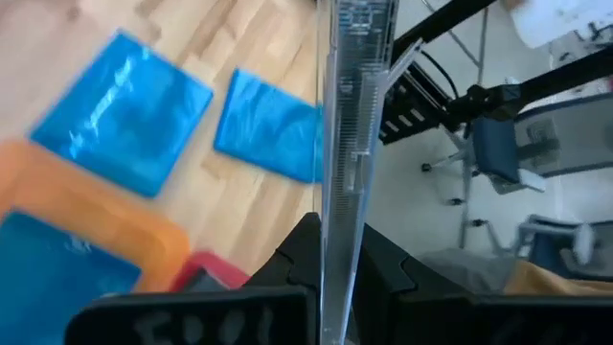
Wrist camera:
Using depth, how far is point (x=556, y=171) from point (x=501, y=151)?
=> 0.33 meters.
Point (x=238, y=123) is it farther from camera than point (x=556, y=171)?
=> No.
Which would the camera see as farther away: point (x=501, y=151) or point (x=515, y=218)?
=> Point (x=515, y=218).
